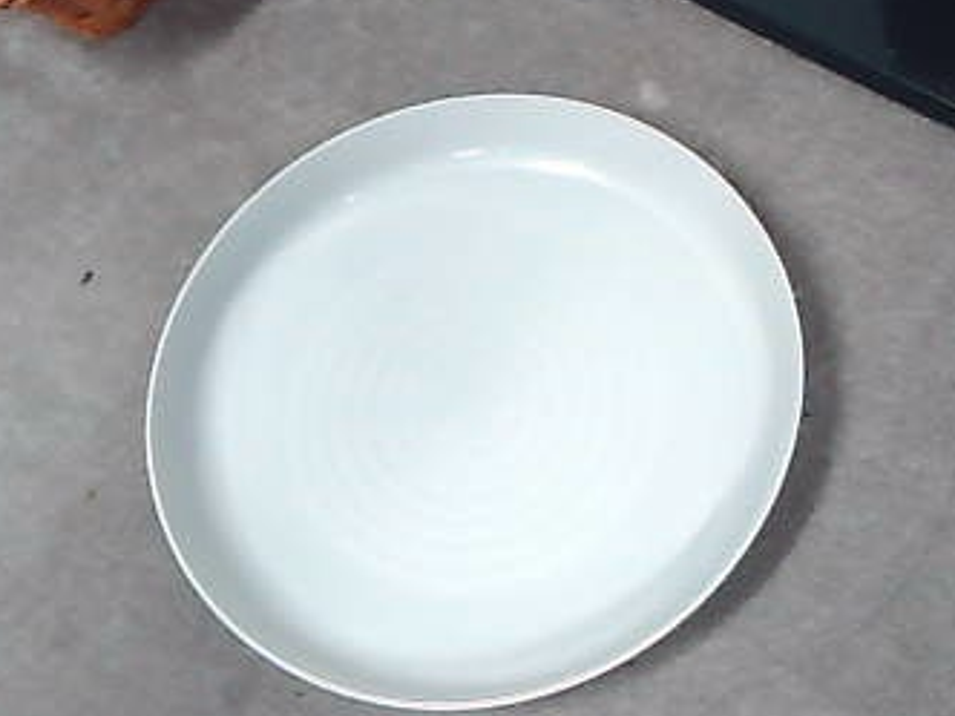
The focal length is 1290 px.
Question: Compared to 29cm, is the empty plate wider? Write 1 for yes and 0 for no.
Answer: 0

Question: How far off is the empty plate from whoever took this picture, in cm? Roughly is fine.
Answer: It's roughly 37cm from the lens.

